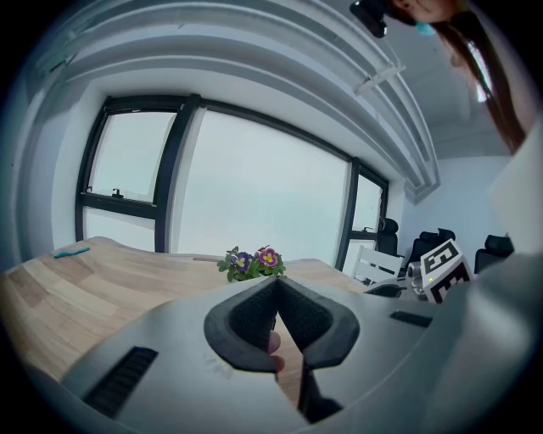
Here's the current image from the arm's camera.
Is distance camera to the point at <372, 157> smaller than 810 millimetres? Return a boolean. False
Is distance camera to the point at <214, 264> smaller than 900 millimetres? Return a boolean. True
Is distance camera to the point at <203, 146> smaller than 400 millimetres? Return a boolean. False
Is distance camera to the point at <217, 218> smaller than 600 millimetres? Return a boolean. False
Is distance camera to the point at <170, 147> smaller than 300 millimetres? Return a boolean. False
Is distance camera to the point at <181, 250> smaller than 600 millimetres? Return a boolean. False
